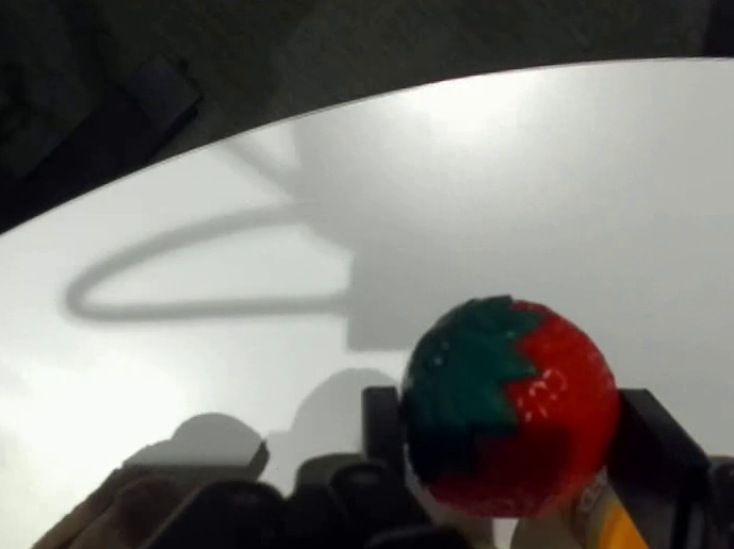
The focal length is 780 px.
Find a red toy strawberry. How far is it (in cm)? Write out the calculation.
Position in the image: (512, 410)
Edge pixels: (509, 297), (509, 517)
Size in pixels = 517 - 297 = 220 px
Actual size ~ 4.4 cm
Distance = focal length * actual size / size in pixels = 780 * 4.4 / 220 = 15.6 cm
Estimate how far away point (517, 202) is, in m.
0.257
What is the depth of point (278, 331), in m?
0.254
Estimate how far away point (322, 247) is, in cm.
25.2
